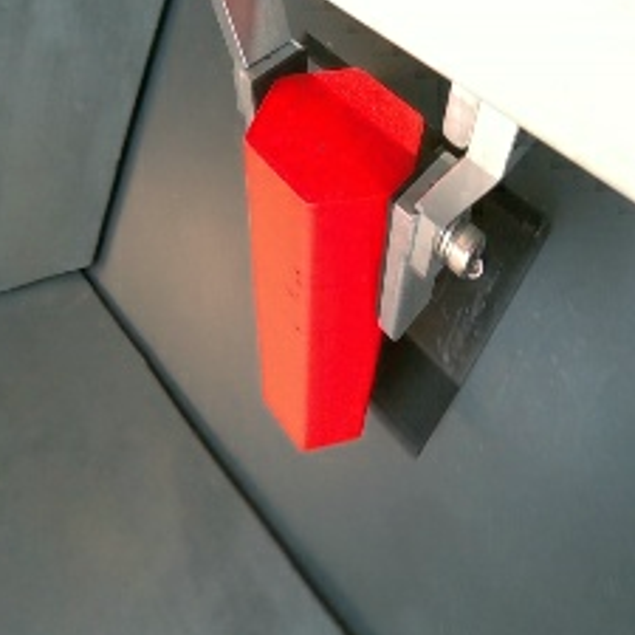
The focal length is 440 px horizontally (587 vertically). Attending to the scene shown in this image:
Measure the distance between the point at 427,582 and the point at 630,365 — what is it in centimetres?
14.6

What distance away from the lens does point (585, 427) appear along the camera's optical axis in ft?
0.72

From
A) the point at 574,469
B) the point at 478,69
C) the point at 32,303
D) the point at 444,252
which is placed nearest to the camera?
the point at 478,69

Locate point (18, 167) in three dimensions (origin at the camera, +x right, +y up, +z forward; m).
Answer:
(-0.240, 0.090, 0.351)

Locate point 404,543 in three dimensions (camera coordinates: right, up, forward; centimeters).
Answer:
(5.5, -10.6, 27.3)

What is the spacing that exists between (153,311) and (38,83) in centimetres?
15.3

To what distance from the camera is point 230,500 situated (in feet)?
1.05

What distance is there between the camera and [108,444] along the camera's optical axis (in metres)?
0.34

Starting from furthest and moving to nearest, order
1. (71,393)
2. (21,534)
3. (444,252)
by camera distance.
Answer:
(71,393)
(21,534)
(444,252)

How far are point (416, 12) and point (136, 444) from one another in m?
0.33

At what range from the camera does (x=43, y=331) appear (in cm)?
37.5

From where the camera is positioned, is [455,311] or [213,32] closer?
[455,311]

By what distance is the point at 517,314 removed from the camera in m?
0.23

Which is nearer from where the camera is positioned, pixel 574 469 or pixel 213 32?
pixel 574 469

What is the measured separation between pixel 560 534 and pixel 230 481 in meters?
0.22

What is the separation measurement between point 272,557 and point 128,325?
0.20m

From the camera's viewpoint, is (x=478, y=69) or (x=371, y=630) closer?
(x=478, y=69)

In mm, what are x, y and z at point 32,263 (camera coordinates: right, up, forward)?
(-249, 35, 381)

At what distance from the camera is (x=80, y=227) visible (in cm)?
37.5

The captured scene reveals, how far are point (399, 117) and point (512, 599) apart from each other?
217mm

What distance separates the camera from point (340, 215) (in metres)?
0.11

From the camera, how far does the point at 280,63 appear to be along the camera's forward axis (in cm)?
13.8

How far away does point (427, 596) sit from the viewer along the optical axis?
268 mm
